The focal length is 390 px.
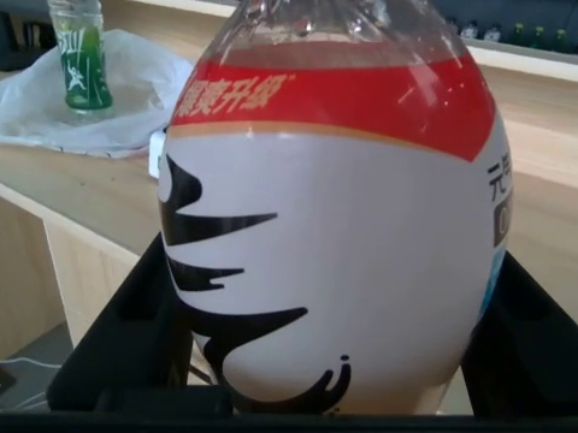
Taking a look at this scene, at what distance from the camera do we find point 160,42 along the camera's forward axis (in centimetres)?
91.7

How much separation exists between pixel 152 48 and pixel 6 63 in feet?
1.435

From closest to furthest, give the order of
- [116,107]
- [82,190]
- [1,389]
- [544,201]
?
[82,190] < [544,201] < [116,107] < [1,389]

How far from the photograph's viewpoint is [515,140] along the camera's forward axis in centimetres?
61.8

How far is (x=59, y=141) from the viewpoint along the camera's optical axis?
494 millimetres

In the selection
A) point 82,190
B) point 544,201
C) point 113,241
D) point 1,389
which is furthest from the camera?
point 1,389

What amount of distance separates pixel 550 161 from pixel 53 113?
0.786m

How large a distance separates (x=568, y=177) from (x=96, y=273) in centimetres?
67.0

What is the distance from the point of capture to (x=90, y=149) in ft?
1.667

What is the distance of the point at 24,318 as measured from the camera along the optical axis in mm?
1347

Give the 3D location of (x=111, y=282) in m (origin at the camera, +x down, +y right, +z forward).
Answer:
(0.066, -0.178, 0.396)

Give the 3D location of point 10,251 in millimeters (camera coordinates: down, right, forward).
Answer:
(111, -867, 1227)

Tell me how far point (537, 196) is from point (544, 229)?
93 mm

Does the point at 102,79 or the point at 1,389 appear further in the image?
the point at 1,389

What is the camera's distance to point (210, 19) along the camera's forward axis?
0.823m

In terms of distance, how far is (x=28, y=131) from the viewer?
0.556 m

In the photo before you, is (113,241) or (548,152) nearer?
(113,241)

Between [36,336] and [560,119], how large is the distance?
164.8 cm

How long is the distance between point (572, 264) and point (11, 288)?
4.861ft

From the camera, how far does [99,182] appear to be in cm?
47.7

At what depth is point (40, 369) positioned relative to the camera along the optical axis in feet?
4.452

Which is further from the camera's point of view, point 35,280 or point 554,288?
point 35,280

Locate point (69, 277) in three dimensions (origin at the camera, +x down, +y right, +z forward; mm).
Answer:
(69, -250, 450)
